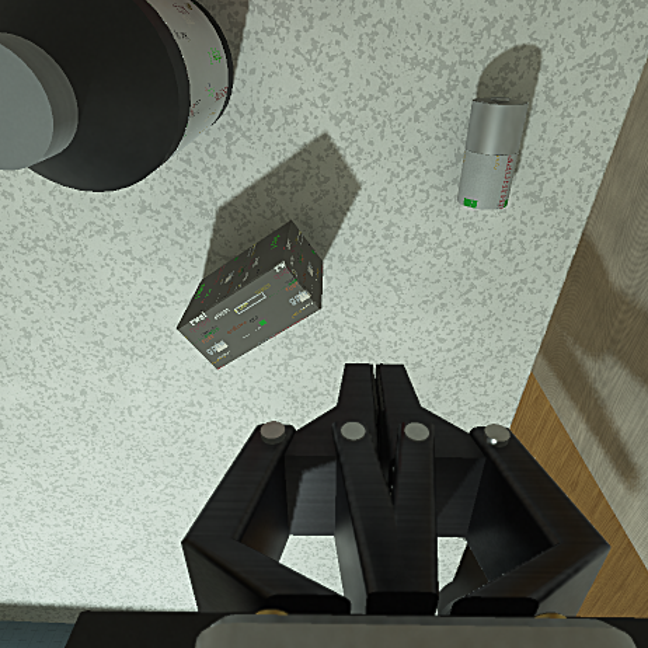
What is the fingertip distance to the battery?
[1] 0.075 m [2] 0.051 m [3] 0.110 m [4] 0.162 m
4
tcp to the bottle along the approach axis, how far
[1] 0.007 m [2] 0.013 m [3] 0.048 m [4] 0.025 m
3
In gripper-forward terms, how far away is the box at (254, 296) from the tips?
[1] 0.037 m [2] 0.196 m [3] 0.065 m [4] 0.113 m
4
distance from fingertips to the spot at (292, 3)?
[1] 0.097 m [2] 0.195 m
2
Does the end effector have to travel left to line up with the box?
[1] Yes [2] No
1
